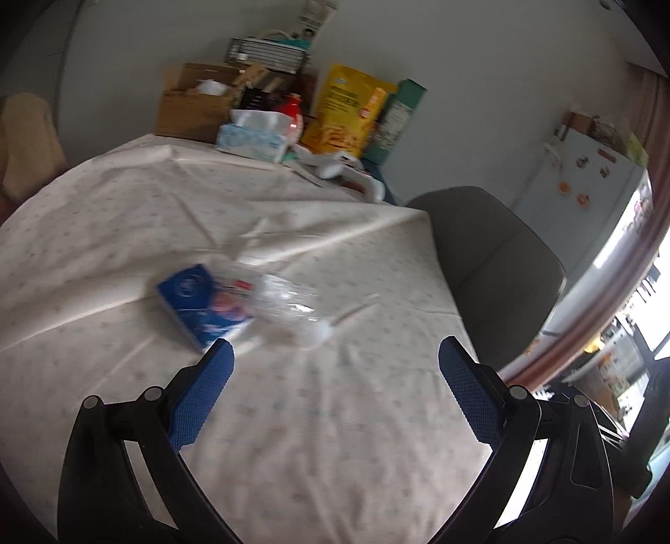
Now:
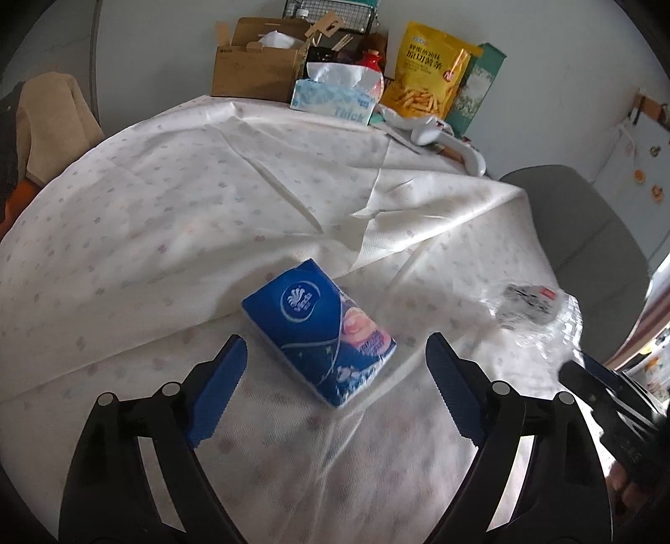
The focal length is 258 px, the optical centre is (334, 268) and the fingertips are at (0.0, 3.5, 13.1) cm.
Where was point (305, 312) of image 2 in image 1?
[193, 292]
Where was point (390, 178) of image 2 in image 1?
[279, 208]
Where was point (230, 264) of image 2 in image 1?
[153, 266]
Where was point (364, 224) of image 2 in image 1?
[246, 242]
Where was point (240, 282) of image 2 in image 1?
[156, 276]
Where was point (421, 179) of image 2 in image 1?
[308, 207]
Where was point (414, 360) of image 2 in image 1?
[268, 332]
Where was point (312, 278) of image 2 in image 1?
[199, 273]
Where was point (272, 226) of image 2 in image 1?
[183, 243]
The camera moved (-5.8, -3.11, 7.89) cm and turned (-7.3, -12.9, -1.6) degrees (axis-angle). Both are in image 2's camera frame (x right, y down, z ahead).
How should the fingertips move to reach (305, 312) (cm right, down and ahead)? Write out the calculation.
Same point in image 1: (193, 292)
Lens distortion: noticeable, but triangulation still works here
Without the rotation = (193, 292) rotated by (7.3, 12.9, 1.6) degrees = (261, 255)
Shift in y = 255 − 312 = -57 px
Pixels from centre = 255 − 268 = -13 px
Depth = (focal length × move down − pixels from centre × move ahead) / shift = (258 × (-3.11) − (-13) × 7.89) / (-57) = (-802.38 − (-102.57)) / (-57) = -699.81 / (-57) = 12.3 cm
Right of the camera = (x − centre x) × depth / focal length = (305 − 334) × 12.3 / 258 = -1.4 cm
Down from the camera = (y − centre y) × depth / focal length = (312 − 268) × 12.3 / 258 = 2.1 cm
From the fingertips = (right, down, depth) − fingertips = (-1.4, 2.1, 12.3) − (0.0, 3.5, 13.1) = (-1.4, -1.4, -0.8) cm
Would the fingertips close on that exact spot? maybe
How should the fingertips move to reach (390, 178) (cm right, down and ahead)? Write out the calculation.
Same point in image 1: (279, 208)
Lens distortion: too large to triangulate
Estimated depth ≈ 26.8 cm
Right of the camera ≈ 6.2 cm
Down from the camera ≈ -9.9 cm
From the fingertips = (right, down, depth) − fingertips = (6.2, -9.9, 26.8) − (0.0, 3.5, 13.1) = (6.2, -13.4, 13.7) cm
Would the fingertips close on that exact spot? no
